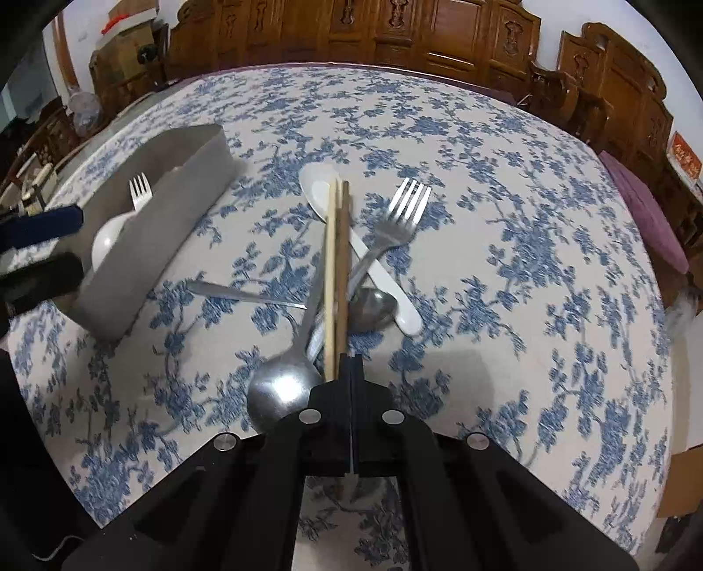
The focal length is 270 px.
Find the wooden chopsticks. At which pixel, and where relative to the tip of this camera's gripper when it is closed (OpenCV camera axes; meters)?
[342,263], offset (-0.005, -0.055, 0.027)

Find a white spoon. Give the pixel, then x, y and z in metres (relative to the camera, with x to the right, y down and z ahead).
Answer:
(317, 193), at (-0.026, -0.080, 0.200)

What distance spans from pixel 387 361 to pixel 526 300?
112mm

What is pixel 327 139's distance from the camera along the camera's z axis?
26.1cm

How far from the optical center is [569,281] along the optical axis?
0.172 meters

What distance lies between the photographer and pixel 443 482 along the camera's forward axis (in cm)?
5.3

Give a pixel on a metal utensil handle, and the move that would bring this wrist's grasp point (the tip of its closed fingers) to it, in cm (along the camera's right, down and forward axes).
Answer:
(246, 294), offset (-6.8, -3.7, 3.8)

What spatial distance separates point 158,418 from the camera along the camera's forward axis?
0.124 metres

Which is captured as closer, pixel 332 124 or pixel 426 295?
pixel 426 295

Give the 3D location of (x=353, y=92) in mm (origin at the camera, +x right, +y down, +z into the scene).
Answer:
(5, -330, 349)

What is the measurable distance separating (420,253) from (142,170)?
302 millimetres

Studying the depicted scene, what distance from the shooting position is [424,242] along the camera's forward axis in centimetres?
18.8

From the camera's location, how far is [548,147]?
299mm

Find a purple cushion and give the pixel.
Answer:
(650, 211)

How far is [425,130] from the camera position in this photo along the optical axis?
0.915 feet

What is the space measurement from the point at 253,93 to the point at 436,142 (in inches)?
14.22

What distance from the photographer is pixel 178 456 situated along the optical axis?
0.114 metres

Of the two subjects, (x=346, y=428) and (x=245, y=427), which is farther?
(x=245, y=427)

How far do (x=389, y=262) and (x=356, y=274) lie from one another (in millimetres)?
28

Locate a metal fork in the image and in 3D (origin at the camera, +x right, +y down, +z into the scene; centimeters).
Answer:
(400, 220), at (3.8, -5.7, 19.6)

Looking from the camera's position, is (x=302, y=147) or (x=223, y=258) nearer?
(x=223, y=258)

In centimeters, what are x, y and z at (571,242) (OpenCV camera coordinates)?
(21.7, -5.3, 19.5)
